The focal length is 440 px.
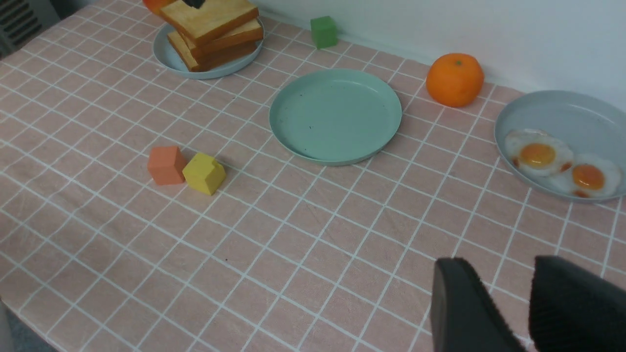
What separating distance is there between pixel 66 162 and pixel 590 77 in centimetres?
72.3

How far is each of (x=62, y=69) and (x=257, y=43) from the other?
344mm

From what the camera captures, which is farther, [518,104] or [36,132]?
[36,132]

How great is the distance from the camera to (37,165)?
0.630 meters

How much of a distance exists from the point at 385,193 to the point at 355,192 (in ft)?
0.120

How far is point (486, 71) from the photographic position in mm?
662

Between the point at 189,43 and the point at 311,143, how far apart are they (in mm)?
269

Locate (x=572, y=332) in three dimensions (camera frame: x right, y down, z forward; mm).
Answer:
(50, 30, 90)

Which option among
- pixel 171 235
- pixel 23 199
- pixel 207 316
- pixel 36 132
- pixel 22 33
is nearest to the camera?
pixel 207 316

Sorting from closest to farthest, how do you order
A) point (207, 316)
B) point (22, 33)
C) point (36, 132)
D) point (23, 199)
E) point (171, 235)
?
point (207, 316) → point (171, 235) → point (23, 199) → point (36, 132) → point (22, 33)

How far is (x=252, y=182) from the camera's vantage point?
0.581 m

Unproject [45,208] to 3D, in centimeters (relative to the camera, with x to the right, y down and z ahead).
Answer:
(-36.1, 3.1, 58.1)

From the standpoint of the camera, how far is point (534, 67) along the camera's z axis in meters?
0.616

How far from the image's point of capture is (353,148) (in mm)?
596

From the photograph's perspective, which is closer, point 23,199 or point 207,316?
point 207,316

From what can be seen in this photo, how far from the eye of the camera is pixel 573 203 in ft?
1.725

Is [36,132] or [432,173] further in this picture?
[36,132]

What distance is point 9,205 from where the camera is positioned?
1.930ft

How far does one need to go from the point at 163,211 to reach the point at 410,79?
0.408 metres

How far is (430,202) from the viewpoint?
541mm

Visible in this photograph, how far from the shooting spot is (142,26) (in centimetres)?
83.5

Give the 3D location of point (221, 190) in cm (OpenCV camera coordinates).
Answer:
(-13.2, 0.8, 57.7)

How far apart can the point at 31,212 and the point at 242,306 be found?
32.3 cm
